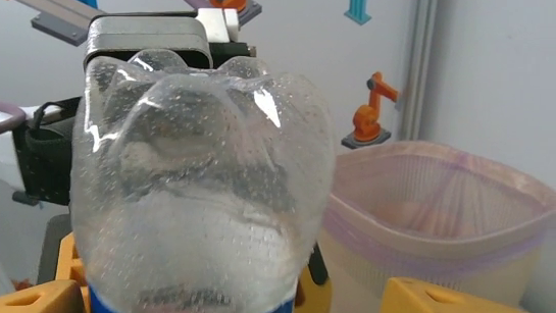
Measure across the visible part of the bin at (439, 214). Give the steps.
Actual span ~ 21.9 cm
Edges: (335, 270), (532, 270)
Span in pixels = 532 - 335 = 197 px
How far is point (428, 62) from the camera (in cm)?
85.4
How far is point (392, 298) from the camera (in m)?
0.09
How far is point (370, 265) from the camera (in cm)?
45.7
